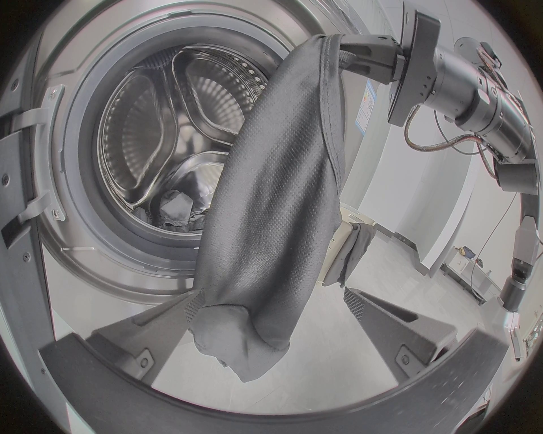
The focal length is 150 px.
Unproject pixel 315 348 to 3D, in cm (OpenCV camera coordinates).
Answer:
(14.2, 42.5, 36.1)

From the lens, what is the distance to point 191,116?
0.972ft

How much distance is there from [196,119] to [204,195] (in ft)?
0.774

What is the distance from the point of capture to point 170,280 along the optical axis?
0.602 feet

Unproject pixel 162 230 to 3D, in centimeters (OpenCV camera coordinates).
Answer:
(-18.0, 2.2, 20.9)

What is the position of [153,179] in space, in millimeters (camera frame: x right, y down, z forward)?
(-317, -100, 323)

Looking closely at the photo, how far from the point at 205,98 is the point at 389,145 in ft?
8.218

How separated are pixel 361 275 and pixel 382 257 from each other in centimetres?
58.5

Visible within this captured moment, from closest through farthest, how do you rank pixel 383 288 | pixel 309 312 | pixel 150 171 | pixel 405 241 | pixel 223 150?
1. pixel 150 171
2. pixel 223 150
3. pixel 309 312
4. pixel 383 288
5. pixel 405 241

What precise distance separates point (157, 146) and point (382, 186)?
254.1 cm

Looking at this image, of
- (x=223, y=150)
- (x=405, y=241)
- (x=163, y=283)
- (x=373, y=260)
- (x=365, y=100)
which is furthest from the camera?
(x=405, y=241)

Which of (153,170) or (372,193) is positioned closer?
(153,170)

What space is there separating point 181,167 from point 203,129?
4.60 inches

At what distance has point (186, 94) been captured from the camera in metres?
0.265

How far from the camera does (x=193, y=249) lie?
0.231 metres

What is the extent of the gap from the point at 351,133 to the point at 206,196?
444mm

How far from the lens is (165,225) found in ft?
0.901

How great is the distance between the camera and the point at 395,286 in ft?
2.579

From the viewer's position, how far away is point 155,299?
17.2 cm

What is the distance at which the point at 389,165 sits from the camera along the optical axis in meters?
1.755

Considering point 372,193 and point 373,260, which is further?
point 372,193

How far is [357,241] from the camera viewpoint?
49.2cm

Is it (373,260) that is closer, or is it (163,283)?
(163,283)
